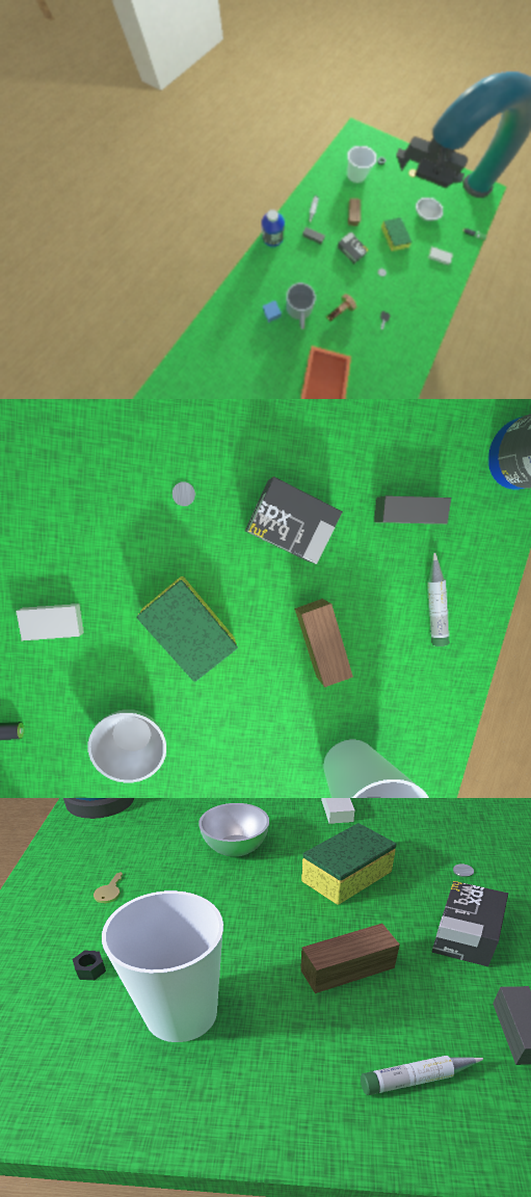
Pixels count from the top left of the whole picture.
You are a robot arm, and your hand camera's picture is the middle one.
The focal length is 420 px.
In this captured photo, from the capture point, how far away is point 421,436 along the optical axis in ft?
1.443

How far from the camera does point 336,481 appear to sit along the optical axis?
0.434 metres

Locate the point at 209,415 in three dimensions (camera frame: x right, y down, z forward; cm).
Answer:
(-5.4, -17.0, 40.4)

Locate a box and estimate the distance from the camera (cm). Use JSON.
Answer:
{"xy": [293, 520], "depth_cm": 39.8}

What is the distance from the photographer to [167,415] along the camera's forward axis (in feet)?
1.305

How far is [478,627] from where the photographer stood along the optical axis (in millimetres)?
485

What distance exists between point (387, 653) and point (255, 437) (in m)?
0.264

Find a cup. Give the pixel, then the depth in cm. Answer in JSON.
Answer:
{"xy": [360, 773], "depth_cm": 40.6}

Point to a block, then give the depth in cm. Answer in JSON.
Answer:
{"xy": [324, 642], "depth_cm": 42.7}

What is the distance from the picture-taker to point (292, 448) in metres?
0.421

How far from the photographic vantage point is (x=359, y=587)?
456 millimetres

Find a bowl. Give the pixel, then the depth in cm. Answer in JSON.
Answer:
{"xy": [127, 746], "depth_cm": 43.9}

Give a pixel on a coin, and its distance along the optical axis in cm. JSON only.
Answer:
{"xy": [184, 494], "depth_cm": 40.9}

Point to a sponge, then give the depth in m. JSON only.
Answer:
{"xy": [187, 629], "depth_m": 0.395}

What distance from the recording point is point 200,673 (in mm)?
405

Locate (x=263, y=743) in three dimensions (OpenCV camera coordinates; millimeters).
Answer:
(-3, 166, 468)

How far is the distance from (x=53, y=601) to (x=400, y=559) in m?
0.359

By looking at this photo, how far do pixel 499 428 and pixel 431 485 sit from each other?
81 mm

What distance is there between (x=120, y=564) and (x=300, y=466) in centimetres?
20.2

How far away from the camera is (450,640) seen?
483 mm
